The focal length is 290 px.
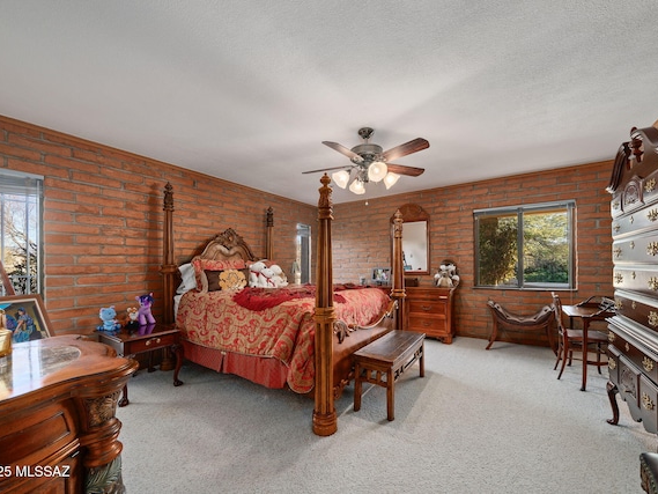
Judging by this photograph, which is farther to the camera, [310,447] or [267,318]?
[267,318]

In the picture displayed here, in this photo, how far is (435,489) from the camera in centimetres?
159

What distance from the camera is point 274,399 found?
268 cm

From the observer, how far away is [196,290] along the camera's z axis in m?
3.53

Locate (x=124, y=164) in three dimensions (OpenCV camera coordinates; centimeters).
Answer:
(-235, -95, 340)

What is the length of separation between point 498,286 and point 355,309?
2.94m

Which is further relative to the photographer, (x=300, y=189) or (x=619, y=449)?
(x=300, y=189)

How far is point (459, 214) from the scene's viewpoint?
477 cm

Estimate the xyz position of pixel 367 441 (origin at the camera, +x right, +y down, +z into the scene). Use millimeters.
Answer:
(276, 1383, 2037)

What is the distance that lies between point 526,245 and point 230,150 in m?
4.47

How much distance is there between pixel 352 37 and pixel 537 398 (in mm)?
3287

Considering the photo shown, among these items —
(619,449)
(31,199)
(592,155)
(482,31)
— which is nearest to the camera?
(482,31)

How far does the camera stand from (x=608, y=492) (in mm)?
1532

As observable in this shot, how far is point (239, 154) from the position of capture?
3.45 m

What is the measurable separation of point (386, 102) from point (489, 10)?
0.90 meters

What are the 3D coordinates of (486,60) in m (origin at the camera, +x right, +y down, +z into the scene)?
(0.99, -1.17, 1.77)

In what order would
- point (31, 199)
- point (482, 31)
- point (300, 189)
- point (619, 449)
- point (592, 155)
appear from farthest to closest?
point (300, 189) → point (592, 155) → point (31, 199) → point (619, 449) → point (482, 31)

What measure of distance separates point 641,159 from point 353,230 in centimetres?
454

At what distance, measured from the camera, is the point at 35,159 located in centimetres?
281

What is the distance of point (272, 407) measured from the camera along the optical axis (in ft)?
8.33

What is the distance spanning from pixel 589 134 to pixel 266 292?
148 inches

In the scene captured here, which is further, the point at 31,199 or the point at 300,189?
the point at 300,189

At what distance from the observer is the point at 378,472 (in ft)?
5.70
